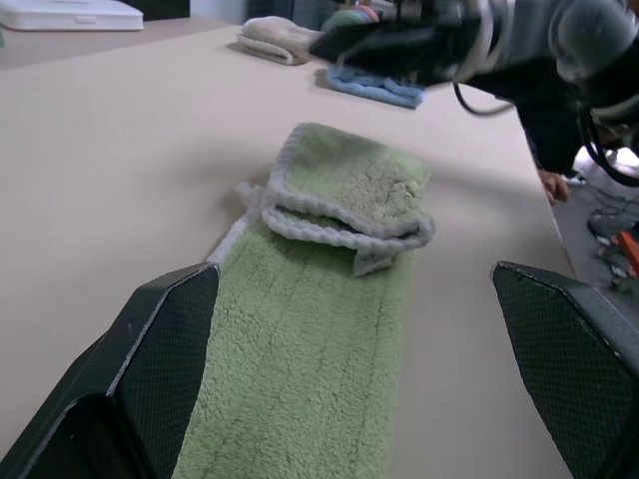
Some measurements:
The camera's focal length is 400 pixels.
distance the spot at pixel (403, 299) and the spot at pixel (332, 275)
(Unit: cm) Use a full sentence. The spot at pixel (332, 275) lies at a distance from the spot at pixel (403, 299) of about 4.4 centimetres.
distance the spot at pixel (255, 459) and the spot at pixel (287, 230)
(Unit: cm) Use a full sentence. The spot at pixel (287, 230) lies at a distance from the spot at pixel (255, 459) of about 12.4 centimetres.
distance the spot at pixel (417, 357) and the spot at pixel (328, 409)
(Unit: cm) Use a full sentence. The spot at pixel (328, 409) lies at a distance from the spot at pixel (417, 357) of about 5.7 centimetres.
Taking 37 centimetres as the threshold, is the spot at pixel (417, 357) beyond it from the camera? nope
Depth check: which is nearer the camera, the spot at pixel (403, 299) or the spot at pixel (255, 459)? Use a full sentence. Between the spot at pixel (255, 459) and the spot at pixel (403, 299), the nearer to the camera turns out to be the spot at pixel (255, 459).
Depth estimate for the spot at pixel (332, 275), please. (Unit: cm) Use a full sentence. From the viewpoint of this photo, the spot at pixel (332, 275) is 23.4 centimetres away.
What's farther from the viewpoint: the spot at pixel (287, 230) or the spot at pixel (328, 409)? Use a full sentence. Of the pair the spot at pixel (287, 230) and the spot at pixel (328, 409), the one farther out is the spot at pixel (287, 230).
